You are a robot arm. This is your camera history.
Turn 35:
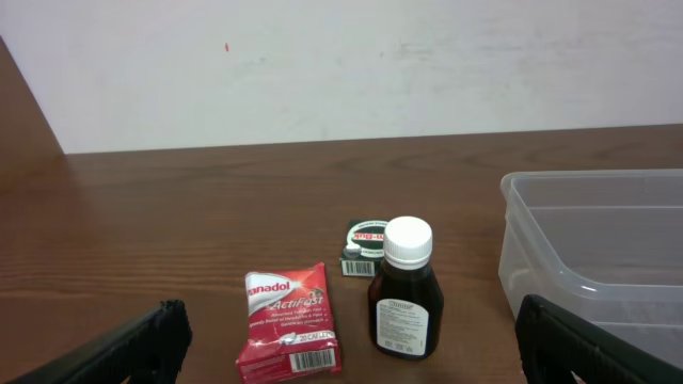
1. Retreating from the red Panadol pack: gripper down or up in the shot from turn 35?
up
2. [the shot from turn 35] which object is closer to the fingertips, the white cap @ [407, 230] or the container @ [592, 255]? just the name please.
white cap
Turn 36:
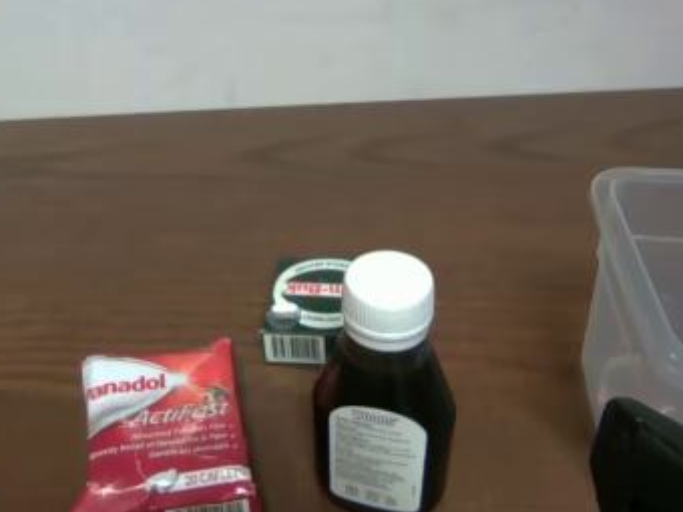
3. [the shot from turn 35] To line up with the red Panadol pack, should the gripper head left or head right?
left
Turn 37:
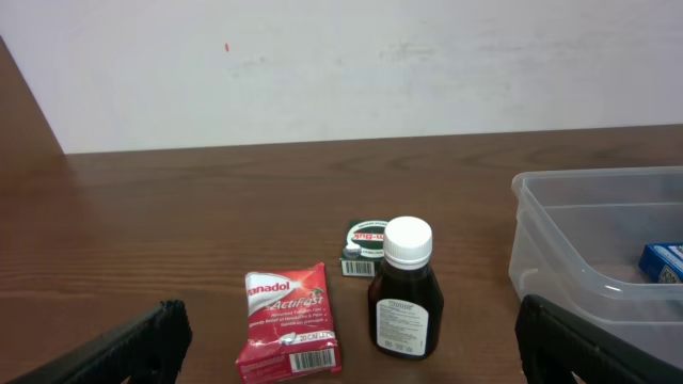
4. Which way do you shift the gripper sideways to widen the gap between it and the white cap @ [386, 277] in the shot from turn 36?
left
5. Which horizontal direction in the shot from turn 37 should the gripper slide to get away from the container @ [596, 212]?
left
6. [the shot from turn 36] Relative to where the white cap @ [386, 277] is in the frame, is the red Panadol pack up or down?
down
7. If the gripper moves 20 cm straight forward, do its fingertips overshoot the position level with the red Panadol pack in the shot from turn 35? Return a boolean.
true
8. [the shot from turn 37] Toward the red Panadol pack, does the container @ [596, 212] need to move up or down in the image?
down
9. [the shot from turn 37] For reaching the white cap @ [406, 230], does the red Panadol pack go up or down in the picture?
up
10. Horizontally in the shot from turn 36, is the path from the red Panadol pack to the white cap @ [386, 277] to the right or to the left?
right
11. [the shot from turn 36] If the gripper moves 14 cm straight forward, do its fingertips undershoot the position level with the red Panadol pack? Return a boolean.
false
